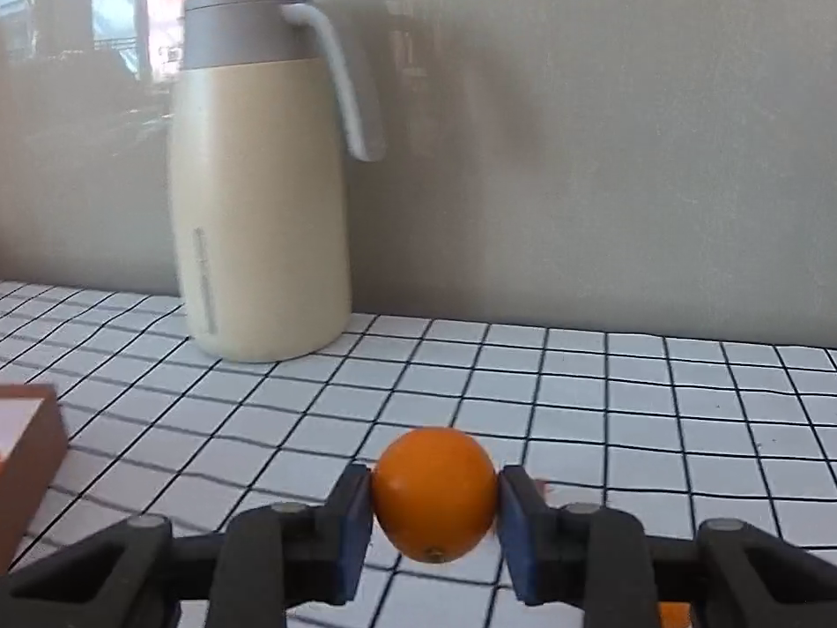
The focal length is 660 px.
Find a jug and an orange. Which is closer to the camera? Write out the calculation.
Jug: pixel (267, 81), depth ~ 41.5 cm
Orange: pixel (433, 483), depth ~ 13.0 cm
Comparison: 13.0 < 41.5
Answer: orange
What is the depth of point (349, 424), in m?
0.408
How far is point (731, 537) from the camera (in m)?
0.082
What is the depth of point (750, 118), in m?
0.461
